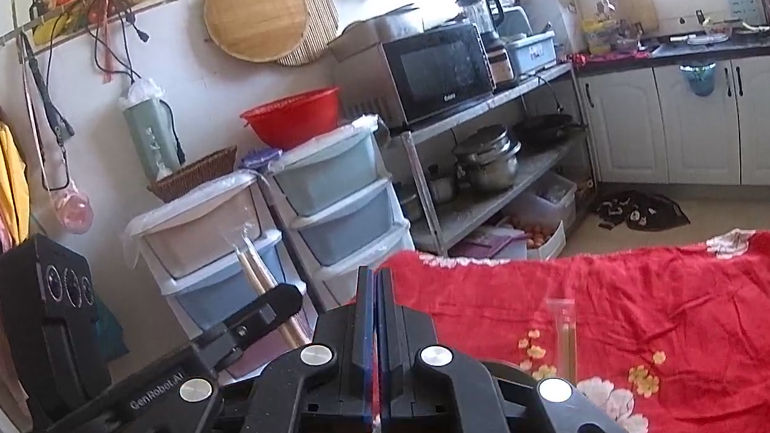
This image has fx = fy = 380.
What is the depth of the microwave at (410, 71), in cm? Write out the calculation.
Physical span ~ 26.0 cm
Edge pixels: (402, 38), (423, 120)
Apparent span = sqrt((423 - 402)**2 + (120 - 38)**2) = 85 px
Distance = focal length * physical span / apparent span = 380 * 26.0 / 85 = 116.2 cm
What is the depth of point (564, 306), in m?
0.257
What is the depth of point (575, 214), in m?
1.641
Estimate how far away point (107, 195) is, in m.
0.955
